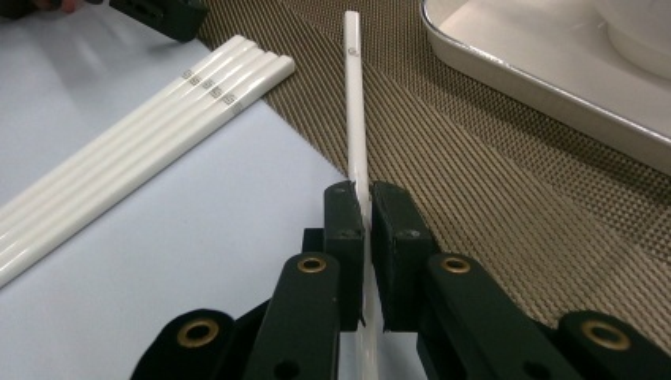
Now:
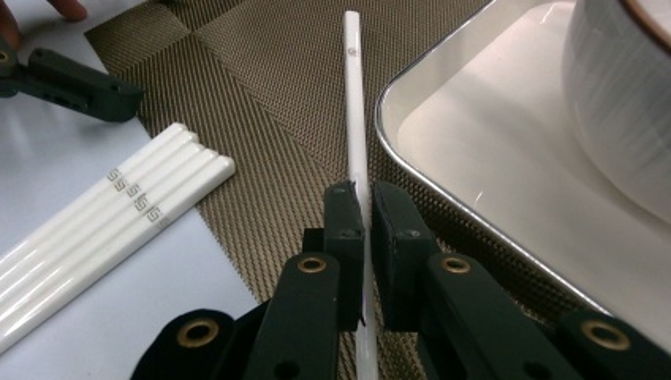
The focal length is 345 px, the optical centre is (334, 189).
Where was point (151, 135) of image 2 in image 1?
[212, 49]
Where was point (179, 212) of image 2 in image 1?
[250, 101]
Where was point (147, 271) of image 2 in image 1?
[226, 147]
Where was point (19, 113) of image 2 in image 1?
[87, 39]
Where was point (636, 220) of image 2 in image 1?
[648, 83]
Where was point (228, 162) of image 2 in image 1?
[290, 60]
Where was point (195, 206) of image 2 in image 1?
[262, 98]
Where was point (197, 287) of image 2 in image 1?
[272, 155]
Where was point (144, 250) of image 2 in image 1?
[220, 133]
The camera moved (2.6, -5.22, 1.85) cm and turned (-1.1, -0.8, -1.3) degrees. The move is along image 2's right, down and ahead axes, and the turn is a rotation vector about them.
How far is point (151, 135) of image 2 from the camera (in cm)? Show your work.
Same point in image 1: (212, 49)
Lens distortion: small
Corrected for the turn = (212, 49) rotated by (1.1, 0.8, 1.3) degrees = (220, 39)
Parallax in y = 39 - 135 = -96 px
Pixels from centre = 39 - 189 = -150 px
Depth = (focal length · move down - pixels from centre · move ahead) / parallax = (345 · (-5.22) - (-150) · 1.85) / (-96) = (-1800.9 - (-277.5)) / (-96) = -1523.4 / (-96) = 15.9 cm
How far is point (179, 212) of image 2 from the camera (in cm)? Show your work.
Same point in image 1: (250, 101)
Lens distortion: small
Corrected for the turn = (250, 101) rotated by (1.1, 0.8, 1.3) degrees = (257, 92)
Parallax in y = 92 - 212 = -120 px
Pixels from centre = 92 - 189 = -97 px
Depth = (focal length · move down - pixels from centre · move ahead) / parallax = (345 · (-5.22) - (-97) · 1.85) / (-120) = (-1800.9 - (-179.45)) / (-120) = -1621.45 / (-120) = 13.5 cm
